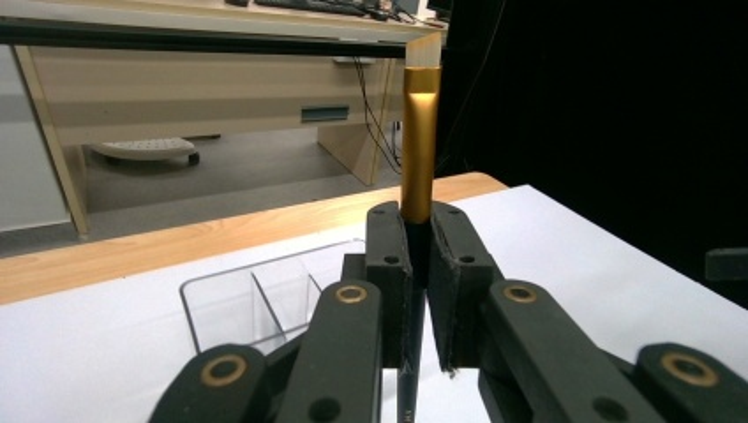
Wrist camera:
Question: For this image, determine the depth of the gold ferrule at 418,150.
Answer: 9 centimeters

